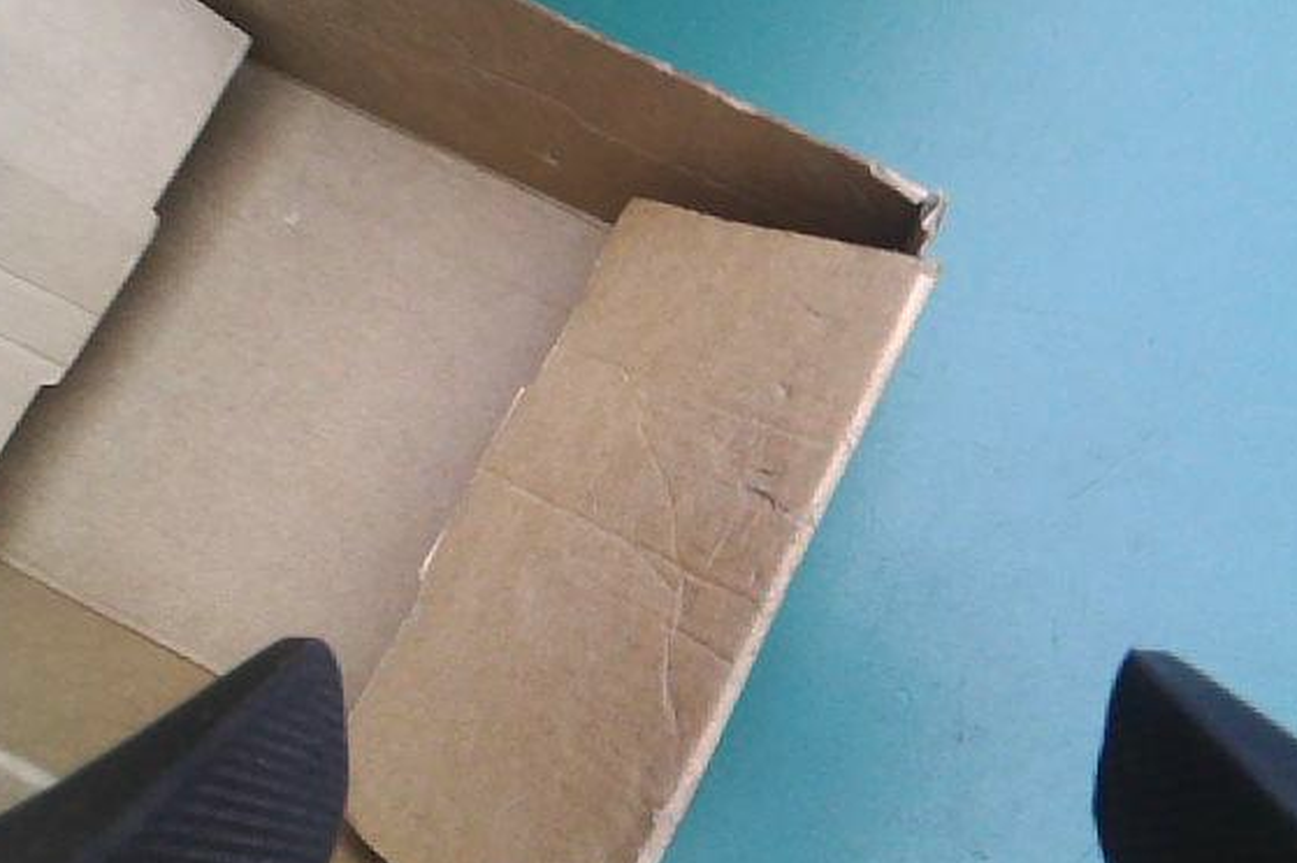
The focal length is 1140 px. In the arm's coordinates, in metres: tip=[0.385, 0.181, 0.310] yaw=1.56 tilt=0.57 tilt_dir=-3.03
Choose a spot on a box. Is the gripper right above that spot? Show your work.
Box: pixel (277, 339)
Where the gripper would land: (767, 680)
Error right in the picture ≈ -0.156 m
Error up in the picture ≈ 0.103 m
Picture right, in the arm's axes = (cos(yaw), sin(yaw)) = (cos(1.56), sin(1.56)) = (0.011, 1.000)
Picture up, in the arm's axes = (-sin(yaw), cos(yaw)) = (-1.000, 0.011)
Move = error right * picture right + error up * picture up = -0.156 * (0.011, 1.000) + 0.103 * (-1.000, 0.011) = (-0.105, -0.155) m
Goal = tip + move = (0.385, 0.181) + (-0.105, -0.155) = (0.280, 0.026) m
Distance to move = sqrt((-0.105)^2 + (-0.155)^2) = 0.187 m
Lined up (within 0.02 m)? 0.187 >= 0.02, so no
